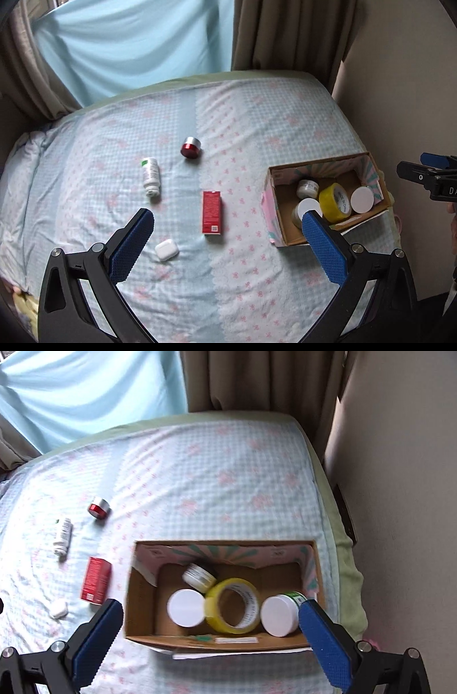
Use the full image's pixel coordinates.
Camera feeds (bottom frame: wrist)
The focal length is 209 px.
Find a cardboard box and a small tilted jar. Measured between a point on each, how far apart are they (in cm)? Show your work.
Cardboard box: pixel (141, 582), depth ≈ 36.1 cm
Small tilted jar: pixel (199, 575), depth ≈ 37.3 cm
Offset across the image ≈ 10.6 cm
Depth offset = 37.3 - 36.1 = 1.2 cm
Distance = sqrt(offset across the image^2 + depth offset^2) = sqrt(10.6^2 + 1.2^2) = 10.7 cm
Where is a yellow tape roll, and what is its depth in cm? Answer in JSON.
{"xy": [232, 605], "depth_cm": 36.5}
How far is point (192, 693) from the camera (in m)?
0.310
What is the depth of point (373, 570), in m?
0.491
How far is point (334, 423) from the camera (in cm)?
55.0
